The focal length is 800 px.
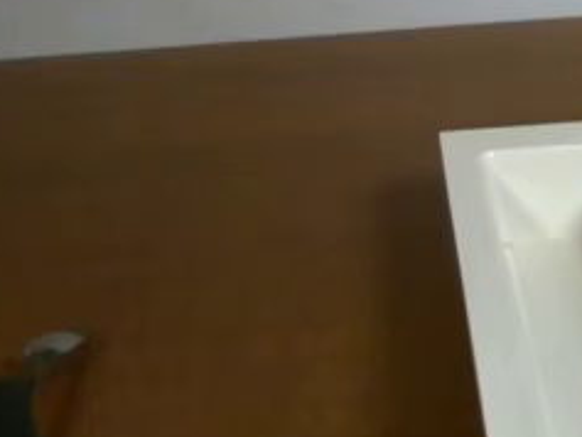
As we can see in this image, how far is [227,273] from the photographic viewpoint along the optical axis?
0.392m

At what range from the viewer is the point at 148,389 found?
34.0 centimetres

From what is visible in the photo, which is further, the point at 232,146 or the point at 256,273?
the point at 232,146

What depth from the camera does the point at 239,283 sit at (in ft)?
1.258

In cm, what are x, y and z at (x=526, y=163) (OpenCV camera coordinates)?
(11.0, -2.5, 36.0)

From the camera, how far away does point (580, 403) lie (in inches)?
11.76

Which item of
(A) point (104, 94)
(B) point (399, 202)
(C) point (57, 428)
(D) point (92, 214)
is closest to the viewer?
(C) point (57, 428)

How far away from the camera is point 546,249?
0.371 m

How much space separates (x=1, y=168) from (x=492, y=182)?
300mm

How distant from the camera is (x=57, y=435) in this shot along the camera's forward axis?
1.079ft

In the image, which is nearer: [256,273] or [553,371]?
[553,371]

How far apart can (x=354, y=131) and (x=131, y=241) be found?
0.478 ft

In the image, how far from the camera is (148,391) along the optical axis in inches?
13.35

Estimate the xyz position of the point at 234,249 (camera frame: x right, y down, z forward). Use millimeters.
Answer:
(-26, 14, 405)

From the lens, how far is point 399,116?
0.488m

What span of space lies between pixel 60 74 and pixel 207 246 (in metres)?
0.261

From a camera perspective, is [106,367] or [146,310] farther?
[146,310]

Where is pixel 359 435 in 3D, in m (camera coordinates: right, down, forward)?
(0.027, 0.080, 0.304)

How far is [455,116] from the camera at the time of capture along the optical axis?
18.84 inches

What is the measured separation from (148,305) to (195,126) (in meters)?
0.165

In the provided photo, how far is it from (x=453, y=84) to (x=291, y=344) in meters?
0.240

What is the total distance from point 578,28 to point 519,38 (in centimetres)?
4.6

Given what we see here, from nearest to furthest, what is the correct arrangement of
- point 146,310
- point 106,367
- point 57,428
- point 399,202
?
1. point 57,428
2. point 106,367
3. point 146,310
4. point 399,202
